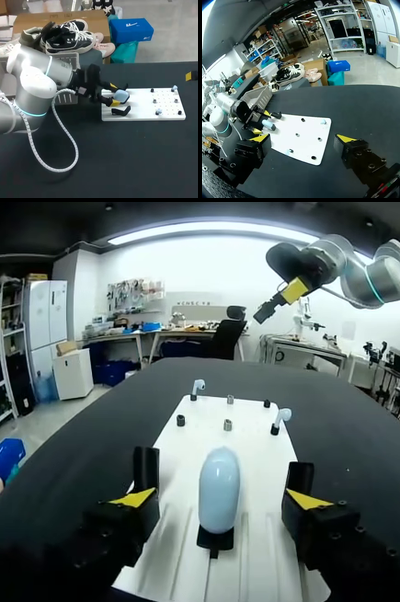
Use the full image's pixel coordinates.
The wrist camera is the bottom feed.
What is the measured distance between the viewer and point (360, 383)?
2.704 metres

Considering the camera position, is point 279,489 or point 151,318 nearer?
point 279,489

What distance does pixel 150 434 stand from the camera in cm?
24.4

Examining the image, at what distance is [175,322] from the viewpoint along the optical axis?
2908mm

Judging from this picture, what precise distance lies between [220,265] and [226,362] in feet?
9.033

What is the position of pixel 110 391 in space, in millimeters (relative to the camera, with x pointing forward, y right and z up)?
(392, -195, 25)

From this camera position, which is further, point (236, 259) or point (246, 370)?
point (236, 259)

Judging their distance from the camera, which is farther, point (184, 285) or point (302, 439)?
point (184, 285)

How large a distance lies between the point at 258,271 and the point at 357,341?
78.03 inches

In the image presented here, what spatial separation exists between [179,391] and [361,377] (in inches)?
149.57

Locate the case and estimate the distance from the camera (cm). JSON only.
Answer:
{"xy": [219, 488], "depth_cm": 9.5}

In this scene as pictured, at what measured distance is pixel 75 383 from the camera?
7.187 ft

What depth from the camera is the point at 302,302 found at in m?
2.254

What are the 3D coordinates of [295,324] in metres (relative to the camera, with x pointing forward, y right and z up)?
(2.466, 1.370, 1.183)

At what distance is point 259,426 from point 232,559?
179 millimetres

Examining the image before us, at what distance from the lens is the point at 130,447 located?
0.722 feet

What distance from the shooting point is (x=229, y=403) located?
0.310 m

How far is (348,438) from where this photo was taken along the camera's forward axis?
0.752ft
